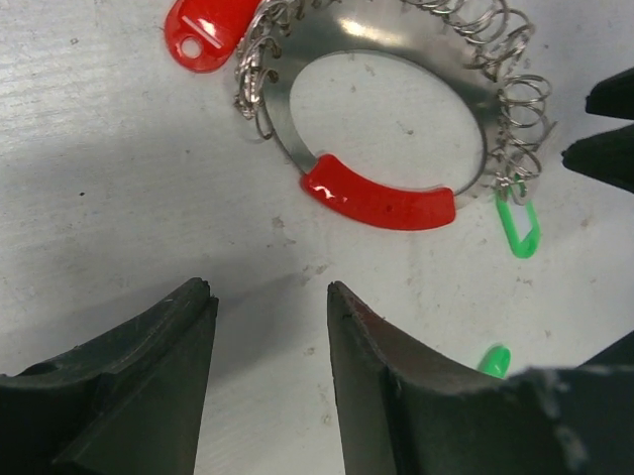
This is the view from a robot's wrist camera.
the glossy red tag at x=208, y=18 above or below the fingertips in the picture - above
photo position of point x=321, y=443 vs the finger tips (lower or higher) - lower
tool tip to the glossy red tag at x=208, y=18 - 8.9 cm
